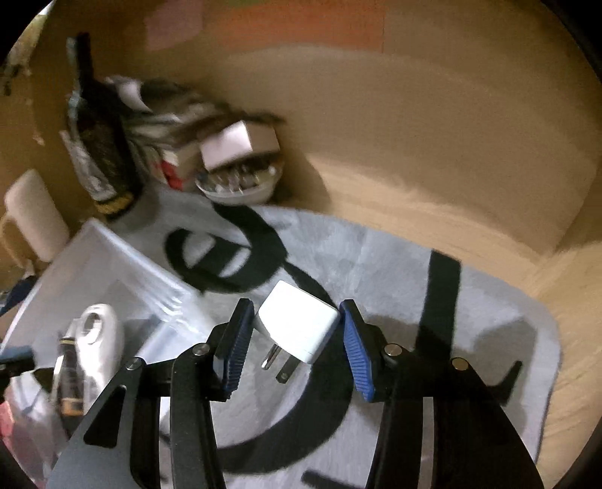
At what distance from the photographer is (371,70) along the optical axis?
183 millimetres

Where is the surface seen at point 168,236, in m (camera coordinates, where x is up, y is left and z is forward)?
(0.016, 0.156, 0.257)

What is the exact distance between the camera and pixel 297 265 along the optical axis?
0.772ft

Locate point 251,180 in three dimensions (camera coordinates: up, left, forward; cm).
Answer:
(8.1, 5.1, 26.2)

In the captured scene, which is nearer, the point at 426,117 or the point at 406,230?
the point at 426,117

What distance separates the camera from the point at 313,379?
16.3 cm

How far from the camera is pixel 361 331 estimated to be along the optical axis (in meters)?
0.091

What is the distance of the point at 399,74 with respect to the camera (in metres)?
0.172

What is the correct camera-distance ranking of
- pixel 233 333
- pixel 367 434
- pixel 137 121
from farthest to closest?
1. pixel 137 121
2. pixel 367 434
3. pixel 233 333

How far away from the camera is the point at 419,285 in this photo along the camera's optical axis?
216mm

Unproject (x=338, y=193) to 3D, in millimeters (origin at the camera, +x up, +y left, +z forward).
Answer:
(77, -60, 313)

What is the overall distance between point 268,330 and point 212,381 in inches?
1.87

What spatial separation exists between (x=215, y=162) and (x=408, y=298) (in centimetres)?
26.8

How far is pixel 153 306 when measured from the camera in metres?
0.196

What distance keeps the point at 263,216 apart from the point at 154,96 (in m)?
0.225

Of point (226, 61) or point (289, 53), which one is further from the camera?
point (226, 61)

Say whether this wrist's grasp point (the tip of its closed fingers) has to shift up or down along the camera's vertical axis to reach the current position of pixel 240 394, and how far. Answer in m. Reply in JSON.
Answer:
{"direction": "down", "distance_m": 0.077}

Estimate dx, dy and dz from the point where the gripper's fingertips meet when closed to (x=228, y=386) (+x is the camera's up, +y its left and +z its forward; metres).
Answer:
(-0.011, 0.024, -0.061)

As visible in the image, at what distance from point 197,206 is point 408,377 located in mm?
277

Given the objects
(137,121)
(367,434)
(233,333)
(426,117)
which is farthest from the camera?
(137,121)

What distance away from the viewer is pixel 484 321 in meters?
0.179

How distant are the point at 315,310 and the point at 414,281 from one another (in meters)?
0.158

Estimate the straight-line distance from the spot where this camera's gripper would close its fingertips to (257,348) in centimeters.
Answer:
7.5

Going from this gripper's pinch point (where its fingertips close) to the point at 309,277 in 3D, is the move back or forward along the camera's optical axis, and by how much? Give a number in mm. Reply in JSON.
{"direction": "forward", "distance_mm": 97}

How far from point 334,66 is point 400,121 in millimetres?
97

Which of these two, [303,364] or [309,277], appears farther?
[309,277]

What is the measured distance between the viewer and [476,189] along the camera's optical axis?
0.689 ft
